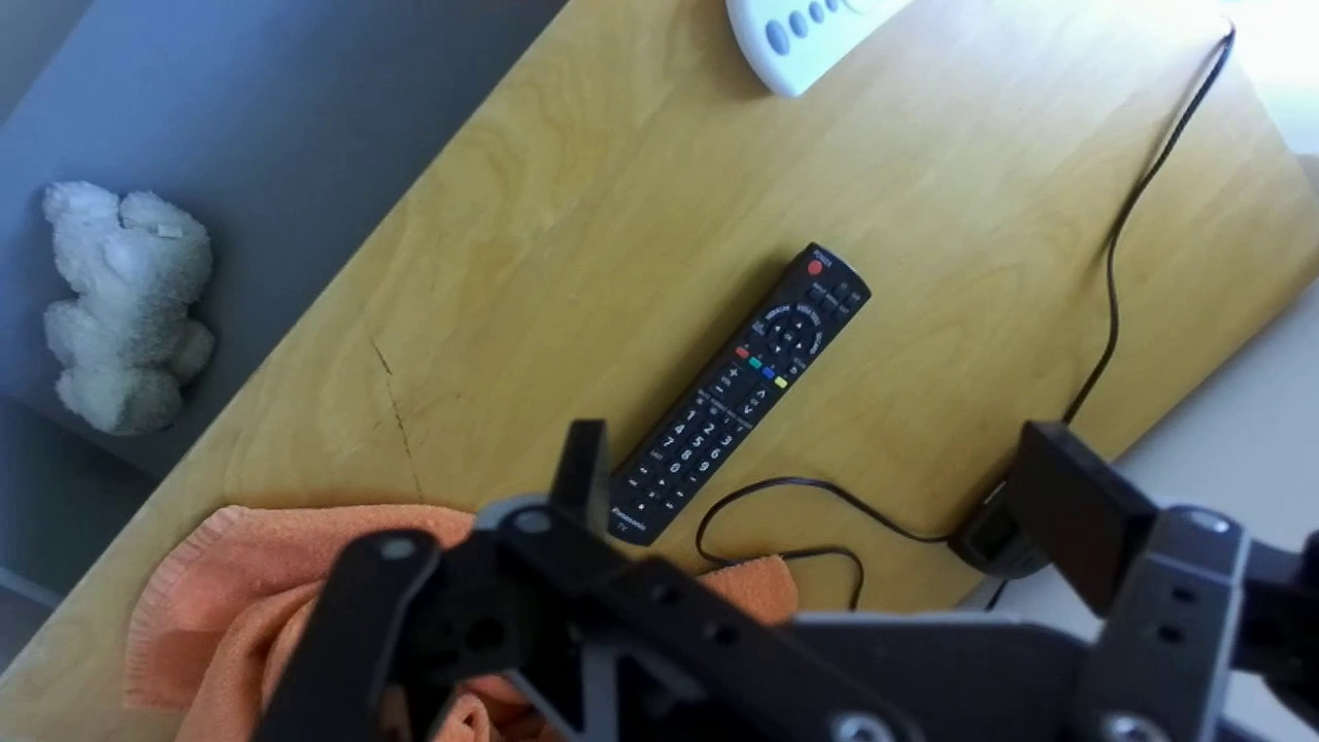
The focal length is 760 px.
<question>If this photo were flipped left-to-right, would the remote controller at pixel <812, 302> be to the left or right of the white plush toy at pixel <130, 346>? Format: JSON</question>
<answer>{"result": "left"}</answer>
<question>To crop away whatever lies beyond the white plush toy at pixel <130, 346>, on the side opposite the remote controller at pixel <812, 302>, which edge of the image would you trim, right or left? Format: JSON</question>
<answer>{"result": "left"}</answer>
